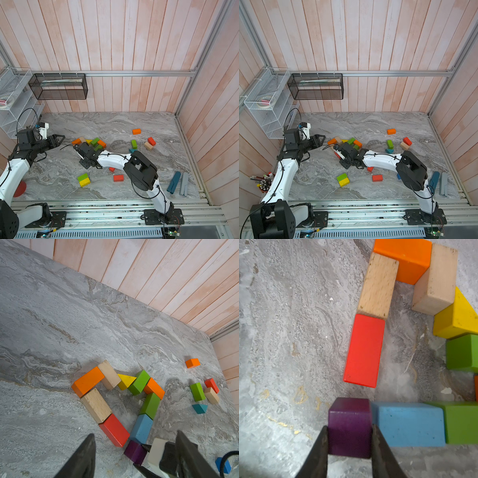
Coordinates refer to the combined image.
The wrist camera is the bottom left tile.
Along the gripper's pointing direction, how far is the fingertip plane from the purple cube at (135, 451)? 10.1 cm
